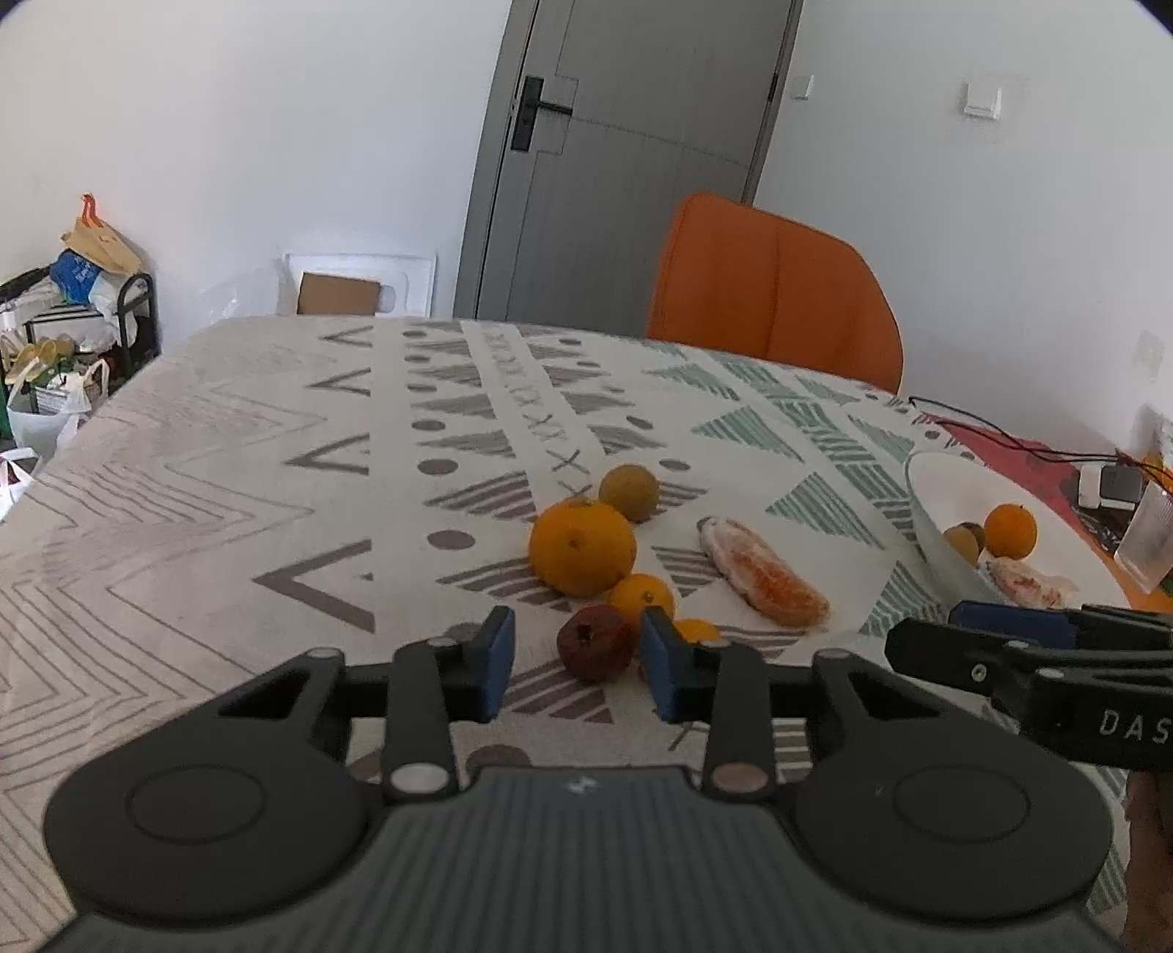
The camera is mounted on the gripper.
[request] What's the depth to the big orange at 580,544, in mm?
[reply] ~187 mm.
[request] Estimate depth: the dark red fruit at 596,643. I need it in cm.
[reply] ~16.5 cm.
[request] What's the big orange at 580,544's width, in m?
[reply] ~0.039 m.
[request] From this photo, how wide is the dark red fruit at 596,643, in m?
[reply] ~0.023 m.
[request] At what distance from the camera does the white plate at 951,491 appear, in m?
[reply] ~0.313 m.
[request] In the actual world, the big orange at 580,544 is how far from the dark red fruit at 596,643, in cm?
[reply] ~3.7 cm.
